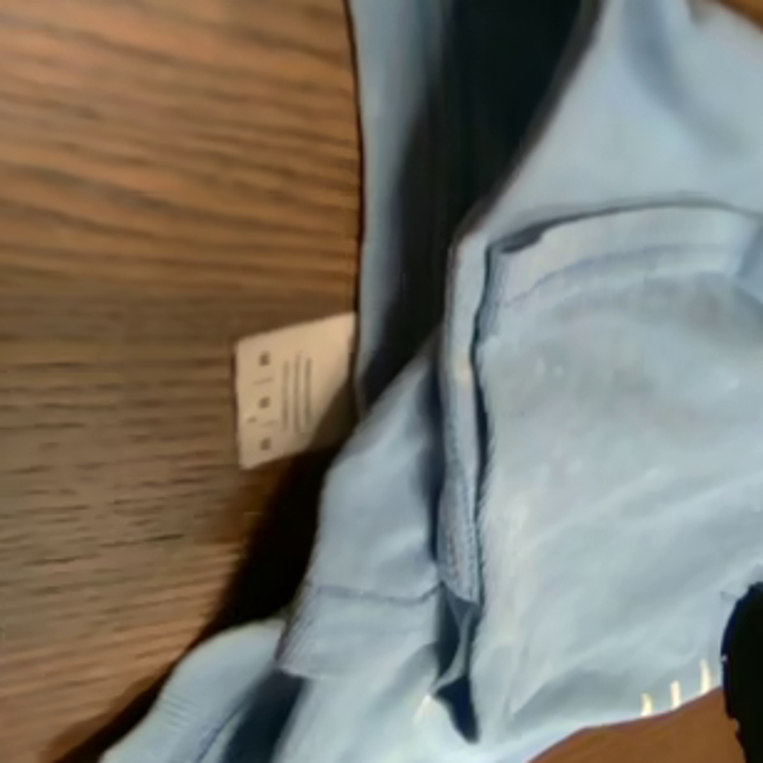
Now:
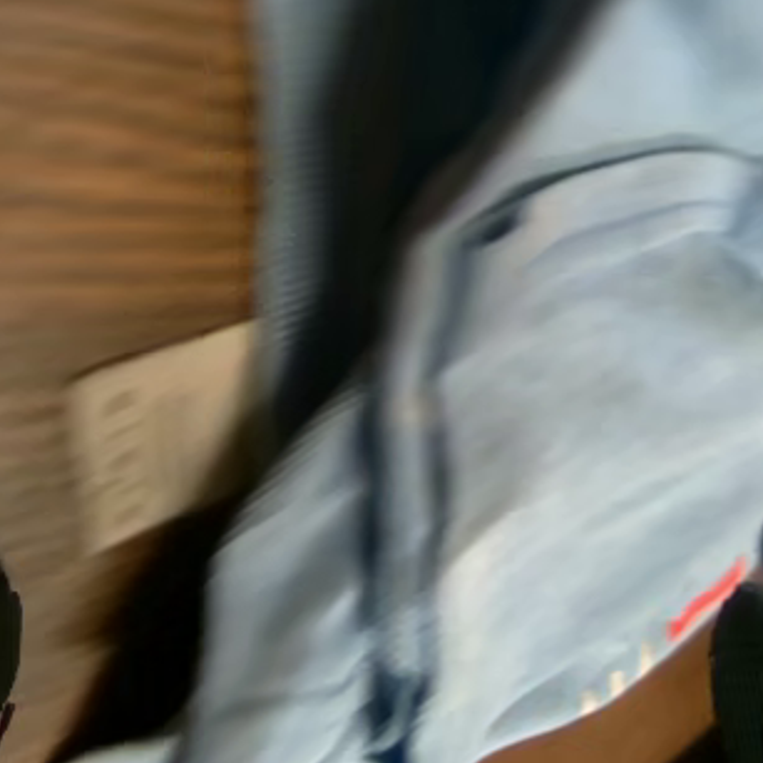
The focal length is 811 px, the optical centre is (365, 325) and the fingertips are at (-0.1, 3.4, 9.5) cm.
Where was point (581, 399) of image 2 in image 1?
[599, 385]
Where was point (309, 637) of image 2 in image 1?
[390, 552]
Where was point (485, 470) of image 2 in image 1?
[518, 424]
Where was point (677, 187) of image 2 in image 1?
[680, 232]
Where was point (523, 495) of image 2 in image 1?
[552, 454]
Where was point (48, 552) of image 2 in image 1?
[211, 465]
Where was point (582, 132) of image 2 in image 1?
[595, 187]
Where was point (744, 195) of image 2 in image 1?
[748, 243]
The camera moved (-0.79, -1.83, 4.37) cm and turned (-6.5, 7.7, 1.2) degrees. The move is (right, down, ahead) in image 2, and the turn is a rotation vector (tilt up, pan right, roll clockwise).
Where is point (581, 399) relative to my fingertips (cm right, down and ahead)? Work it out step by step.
In image 1: (599, 385)
Lens distortion: small
With the camera's turn undone = (599, 385) rotated by (6.5, -7.7, -1.2) degrees = (485, 289)
Disparity in y = 289 − 399 = -110 px
Pixels from centre = 289 − 325 = -36 px
Depth = (focal length × move down − pixels from centre × move ahead) / disparity = (811 × (-1.83) − (-36) × 4.37) / (-110) = (-1484.13 − (-157.32)) / (-110) = -1326.81 / (-110) = 12.1 cm
Right of the camera = (x − centre x) × depth / focal length = (581 − 365) × 12.1 / 811 = 3.2 cm
Down from the camera = (y − centre y) × depth / focal length = (399 − 325) × 12.1 / 811 = 1.1 cm
Offset = (right, down, depth) − fingertips = (3.2, 1.1, 12.1) − (-0.1, 3.4, 9.5) = (3.3, -2.3, 2.6) cm
Between the fingers? no
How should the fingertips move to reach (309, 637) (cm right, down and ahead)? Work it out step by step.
In image 1: (390, 552)
Lens distortion: small
With the camera's turn undone = (390, 552) rotated by (6.5, -7.7, -1.2) degrees = (285, 457)
Disparity in y = 457 − 637 = -180 px
Pixels from centre = 457 − 325 = 132 px
Depth = (focal length × move down − pixels from centre × move ahead) / disparity = (811 × (-1.83) − 132 × 4.37) / (-180) = (-1484.13 − 576.84) / (-180) = -2060.97 / (-180) = 11.4 cm
Right of the camera = (x − centre x) × depth / focal length = (309 − 365) × 11.4 / 811 = -0.8 cm
Down from the camera = (y − centre y) × depth / focal length = (637 − 325) × 11.4 / 811 = 4.4 cm
Offset = (right, down, depth) − fingertips = (-0.8, 4.4, 11.4) − (-0.1, 3.4, 9.5) = (-0.7, 1.0, 1.9) cm
Between the fingers? maybe
